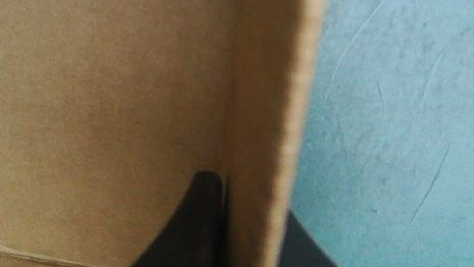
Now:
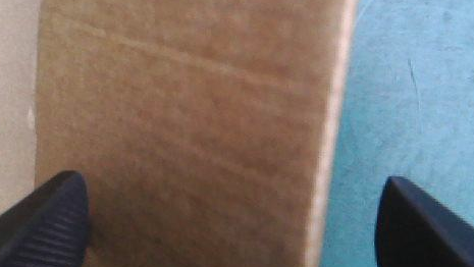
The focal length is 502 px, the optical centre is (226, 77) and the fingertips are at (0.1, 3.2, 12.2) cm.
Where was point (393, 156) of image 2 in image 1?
[368, 145]
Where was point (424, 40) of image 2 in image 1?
[387, 69]
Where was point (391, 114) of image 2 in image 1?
[366, 117]
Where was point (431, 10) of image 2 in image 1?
[391, 50]
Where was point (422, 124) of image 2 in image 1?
[387, 125]
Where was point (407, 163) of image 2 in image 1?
[377, 150]
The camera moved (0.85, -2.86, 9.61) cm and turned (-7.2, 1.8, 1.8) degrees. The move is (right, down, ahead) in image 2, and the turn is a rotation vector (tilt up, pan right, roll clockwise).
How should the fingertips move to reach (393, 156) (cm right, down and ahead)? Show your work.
Same point in image 1: (368, 145)
Lens distortion: small
Corrected for the turn = (368, 145) rotated by (7.2, -1.8, -1.8) degrees = (351, 77)
Shift in y = 77 − 156 = -79 px
Pixels from centre = 77 − 77 = 0 px
Depth = (focal length × move down − pixels from centre × move ahead) / shift = (502 × (-2.86) − 0 × 9.61) / (-79) = (-1435.72 − 0) / (-79) = -1435.72 / (-79) = 18.2 cm
Right of the camera = (x − centre x) × depth / focal length = (393 − 226) × 18.2 / 502 = 6.1 cm
Down from the camera = (y − centre y) × depth / focal length = (156 − 77) × 18.2 / 502 = 2.9 cm
Offset = (right, down, depth) − fingertips = (6.1, 2.9, 18.2) − (0.1, 3.2, 12.2) = (6.0, -0.3, 6.0) cm
Between the fingers? no
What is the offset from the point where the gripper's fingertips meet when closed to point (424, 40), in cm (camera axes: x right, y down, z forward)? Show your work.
Same point in image 1: (387, 69)
Lens distortion: small
Corrected for the turn = (387, 69) rotated by (7.2, -1.8, -1.8) degrees = (370, 1)
Shift in x = 370 − 424 = -54 px
Pixels from centre = 370 − 226 = 144 px
Depth = (focal length × move right − pixels from centre × move ahead) / shift = (502 × 0.85 − 144 × 9.61) / (-54) = (426.7 − 1383.84) / (-54) = -957.14 / (-54) = 17.7 cm
Right of the camera = (x − centre x) × depth / focal length = (424 − 226) × 17.7 / 502 = 7.0 cm
Down from the camera = (y − centre y) × depth / focal length = (40 − 77) × 17.7 / 502 = -1.3 cm
Offset = (right, down, depth) − fingertips = (7.0, -1.3, 17.7) − (0.1, 3.2, 12.2) = (6.9, -4.5, 5.5) cm
Between the fingers? no
